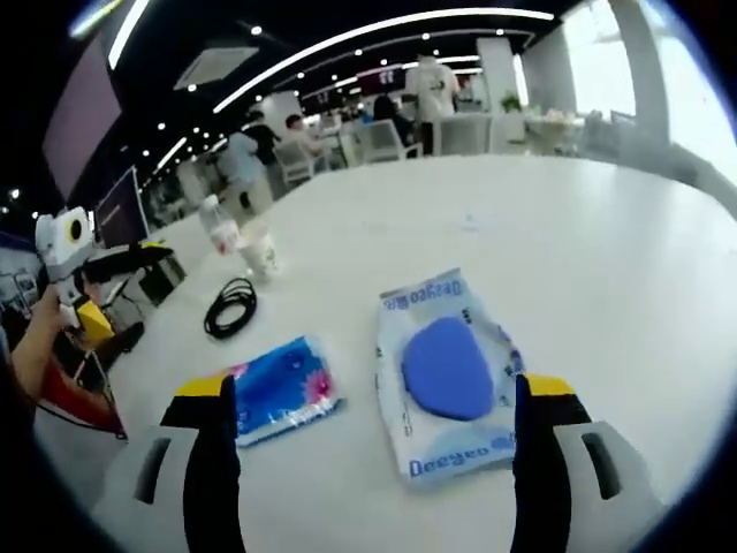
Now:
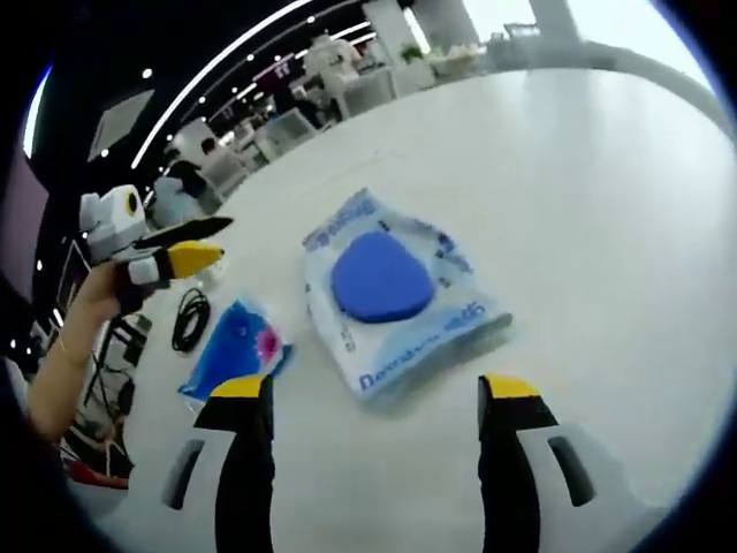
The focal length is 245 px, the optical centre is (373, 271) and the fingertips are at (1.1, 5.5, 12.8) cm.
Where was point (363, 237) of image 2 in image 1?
[444, 321]
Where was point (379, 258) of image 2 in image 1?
[454, 351]
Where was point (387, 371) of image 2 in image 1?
[436, 465]
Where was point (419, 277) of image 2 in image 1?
[484, 386]
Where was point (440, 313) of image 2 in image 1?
[492, 428]
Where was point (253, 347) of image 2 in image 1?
[302, 384]
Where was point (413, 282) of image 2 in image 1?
[478, 390]
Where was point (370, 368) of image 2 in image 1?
[421, 456]
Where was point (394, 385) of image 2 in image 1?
[440, 482]
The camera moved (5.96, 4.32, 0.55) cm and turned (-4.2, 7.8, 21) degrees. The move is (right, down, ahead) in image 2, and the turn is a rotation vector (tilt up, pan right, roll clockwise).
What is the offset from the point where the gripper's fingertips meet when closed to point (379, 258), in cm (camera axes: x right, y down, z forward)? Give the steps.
Same point in image 1: (454, 351)
Lens distortion: too large to triangulate
Estimated depth ≈ 21.0 cm
Right of the camera = (x - centre x) * depth / focal length = (379 - 373) * 21.0 / 245 = 0.5 cm
Down from the camera = (y - centre y) * depth / focal length = (258 - 271) * 21.0 / 245 = -1.1 cm
From the fingertips = (right, down, depth) - fingertips = (0.5, -1.1, 21.0) - (1.1, 5.5, 12.8) = (-0.6, -6.6, 8.2) cm
Would closing now pinch that exact spot? no
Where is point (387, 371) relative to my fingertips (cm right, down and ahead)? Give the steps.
Same point in image 1: (436, 465)
Lens distortion: too large to triangulate
Estimated depth ≈ 13.3 cm
Right of the camera ≈ 0.8 cm
Down from the camera ≈ 5.8 cm
From the fingertips = (right, down, depth) - fingertips = (0.8, 5.8, 13.3) - (1.1, 5.5, 12.8) = (-0.3, 0.3, 0.5) cm
Would closing now pinch that exact spot? maybe
